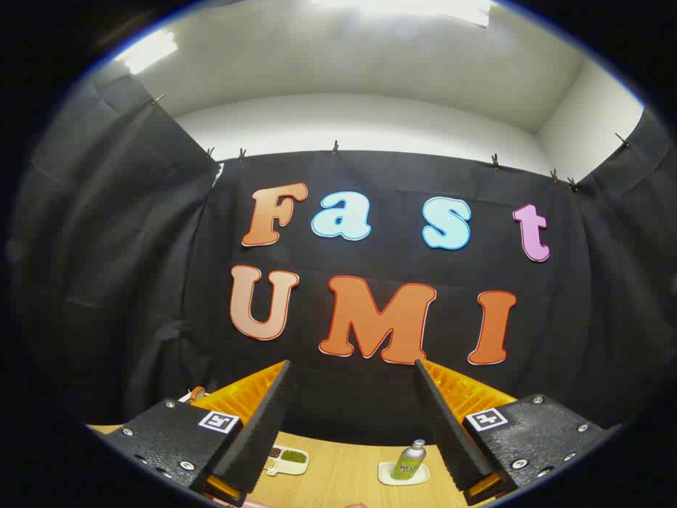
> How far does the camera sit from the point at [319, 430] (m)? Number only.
0.639
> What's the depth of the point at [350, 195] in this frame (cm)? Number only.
97.2
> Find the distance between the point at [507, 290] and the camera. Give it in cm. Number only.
69.6
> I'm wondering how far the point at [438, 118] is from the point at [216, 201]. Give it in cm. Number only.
199.8
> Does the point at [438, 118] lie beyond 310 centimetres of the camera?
no
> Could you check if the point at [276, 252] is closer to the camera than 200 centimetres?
yes
